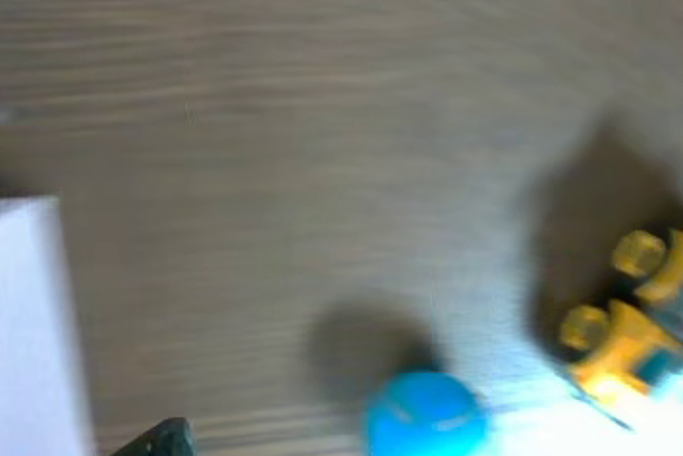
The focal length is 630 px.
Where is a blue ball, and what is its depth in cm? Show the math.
Position in the image: (427, 422)
Endpoints: (368, 448), (489, 435)
Apparent size = √((489 - 368)² + (448 - 435)²) = 122 px
Physical size ≈ 5.0 cm
Distance = focal length · physical size / apparent size = 630 · 5.0 / 122 = 25.8 cm
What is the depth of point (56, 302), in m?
0.264
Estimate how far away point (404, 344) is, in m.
0.297
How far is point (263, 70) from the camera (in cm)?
26.0
